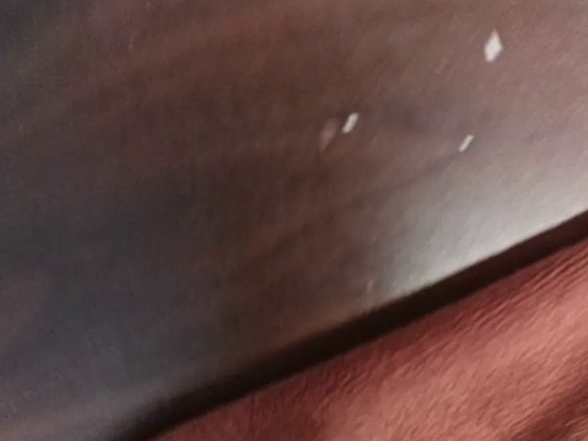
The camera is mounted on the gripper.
Operator: What is the Euclidean distance between the spot at pixel [497, 135] and the spot at pixel [81, 7] in m?
Robot: 0.093
Operator: What is the Euclidean distance between the spot at pixel [392, 32] and the spot at pixel [47, 342] in m?
Robot: 0.111
Operator: What is the Euclidean distance between the spot at pixel [147, 50] and the spot at pixel [476, 253] in m?
Robot: 0.084
Operator: what is distance of the spot at pixel [147, 50] to the camera
(in m)
Robot: 0.087
